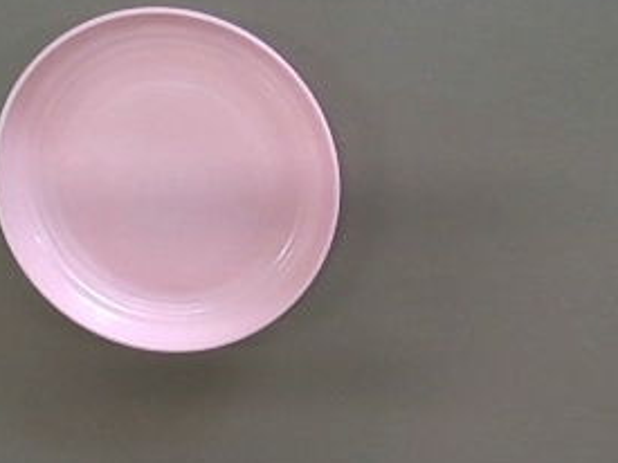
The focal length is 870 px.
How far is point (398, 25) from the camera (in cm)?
48.4
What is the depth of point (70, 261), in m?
0.532
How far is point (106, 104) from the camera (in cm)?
50.0
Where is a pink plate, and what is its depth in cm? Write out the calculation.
Position in the image: (169, 180)
Edges: (166, 10), (166, 349)
Size in pixels = 349 − 10 = 339 px
Actual size ≈ 19.6 cm
Depth = focal length × actual size ÷ size in pixels = 870 × 19.6 ÷ 339 = 50.3 cm
